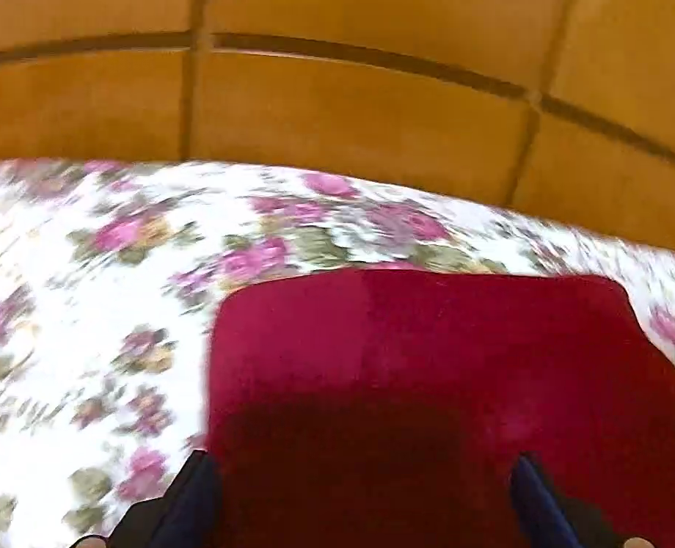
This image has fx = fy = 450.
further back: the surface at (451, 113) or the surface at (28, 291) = surface at (451, 113)
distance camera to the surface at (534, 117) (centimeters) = 48.8
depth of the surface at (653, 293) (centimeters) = 37.4
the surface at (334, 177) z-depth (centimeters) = 48.8
